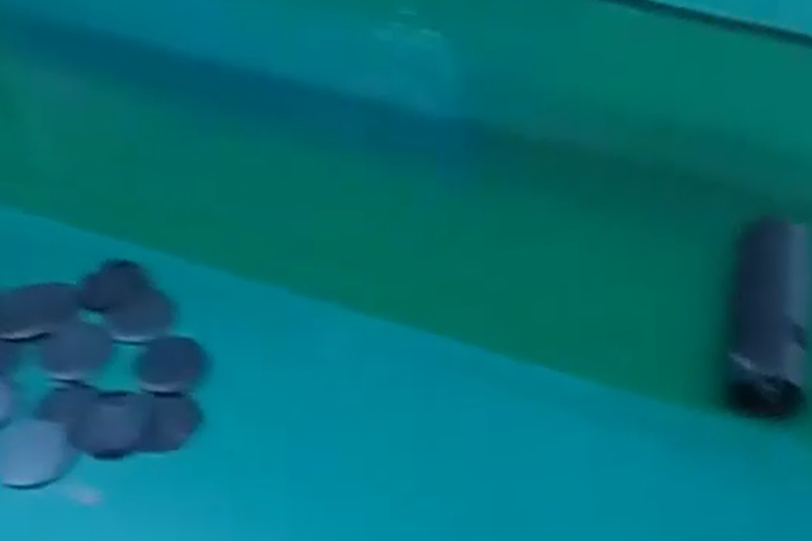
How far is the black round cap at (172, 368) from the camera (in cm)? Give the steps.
Edge pixels: (135, 364), (209, 364)
True span ≈ 5.5 cm
Span in pixels = 209 - 135 = 74 px
Focal length ≈ 980 px
Depth = focal length × true span / span in pixels = 980 × 5.5 / 74 = 72.8 cm
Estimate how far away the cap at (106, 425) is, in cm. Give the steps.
Edge pixels: (74, 426), (147, 426)
True span ≈ 5.2 cm
Span in pixels = 147 - 74 = 73 px
Depth = focal length × true span / span in pixels = 980 × 5.2 / 73 = 69.8 cm
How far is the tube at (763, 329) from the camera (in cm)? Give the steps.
Edge pixels: (776, 217), (760, 417)
True span ≈ 15.2 cm
Span in pixels = √((776 - 760)² + (417 - 217)²) = 201 px
Depth = focal length × true span / span in pixels = 980 × 15.2 / 201 = 74.1 cm
